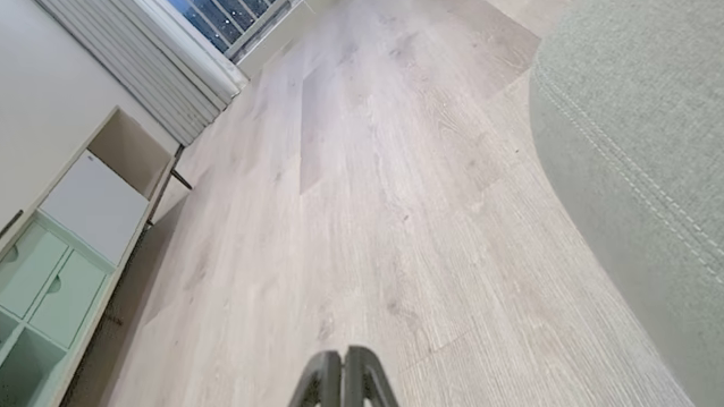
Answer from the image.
(1) Please compute the straight-line distance between the point at (536, 271) and the point at (538, 331). Report lengths in centimeters. Digits only.
Solution: 11
(2) Who's farther from the camera here, the point at (33, 388) or the point at (211, 14)?
Solution: point at (211, 14)
(3) How far into the scene is the point at (676, 166), counting from the camera, in centimeters? Digits only.
Solution: 26
